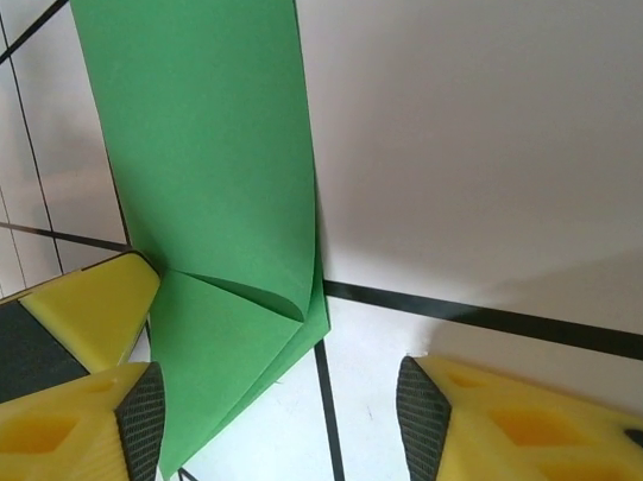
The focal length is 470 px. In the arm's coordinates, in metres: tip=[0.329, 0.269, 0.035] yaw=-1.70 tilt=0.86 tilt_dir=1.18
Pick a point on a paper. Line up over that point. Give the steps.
Paper: pixel (184, 12)
Going straight down, the gripper lands at: (354, 341)
Gap right in the picture ≈ -0.053 m
Gap up in the picture ≈ 0.076 m
Picture right, in the arm's axes = (cos(yaw), sin(yaw)) = (cos(-1.70), sin(-1.70)) = (-0.129, -0.992)
Picture up, in the arm's axes = (-sin(yaw), cos(yaw)) = (0.992, -0.129)
Move = gap right · picture right + gap up · picture up = -0.053 · (-0.129, -0.992) + 0.076 · (0.992, -0.129) = (0.082, 0.043) m
Target = tip + move = (0.329, 0.269) + (0.082, 0.043) = (0.411, 0.312) m
Length of the move = √(0.082² + 0.043²) = 0.093 m
Lined up before moving (within 0.02 m)? 0.093 ≥ 0.02, so no
